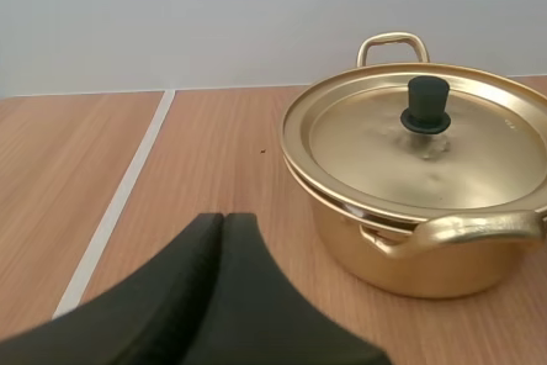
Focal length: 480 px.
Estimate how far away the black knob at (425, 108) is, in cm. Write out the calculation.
Physical size ≈ 3.3 cm
Endpoints: (425, 75), (425, 133)
Apparent size = 133 - 75 = 58 px
Distance from the camera = focal length × physical size / apparent size = 480 × 3.3 / 58 = 27.3 cm
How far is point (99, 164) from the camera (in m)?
0.396
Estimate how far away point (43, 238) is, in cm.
32.4
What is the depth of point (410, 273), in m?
0.242
